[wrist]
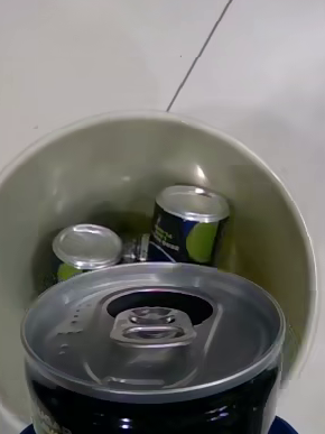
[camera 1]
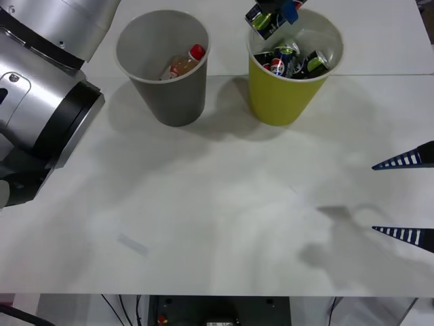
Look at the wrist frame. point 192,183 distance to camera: 331 millimeters
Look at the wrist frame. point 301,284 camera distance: 256 millimeters
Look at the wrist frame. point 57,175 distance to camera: 308 millimeters
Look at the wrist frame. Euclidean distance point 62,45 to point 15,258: 357 millimeters
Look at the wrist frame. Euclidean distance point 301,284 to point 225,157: 93 millimeters
